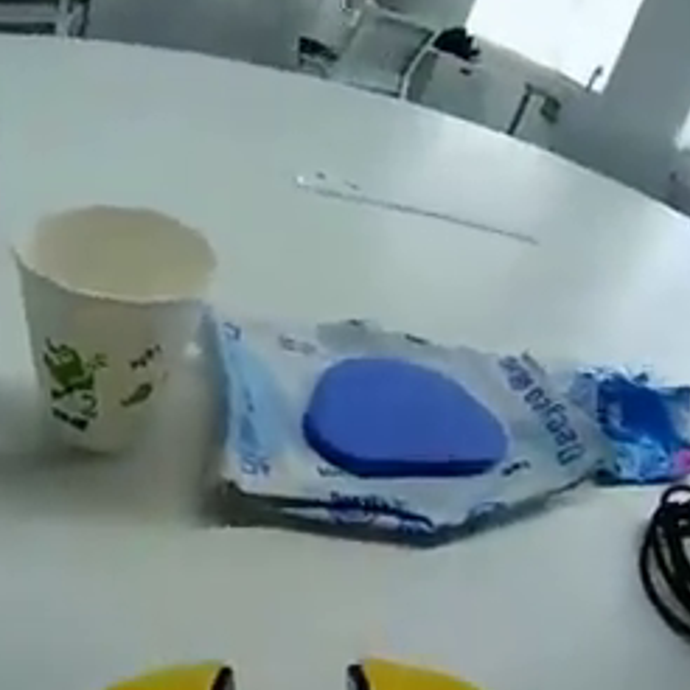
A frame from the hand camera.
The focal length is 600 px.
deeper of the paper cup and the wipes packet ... wipes packet
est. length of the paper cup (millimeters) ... 92
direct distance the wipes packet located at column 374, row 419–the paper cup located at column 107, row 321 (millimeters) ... 140
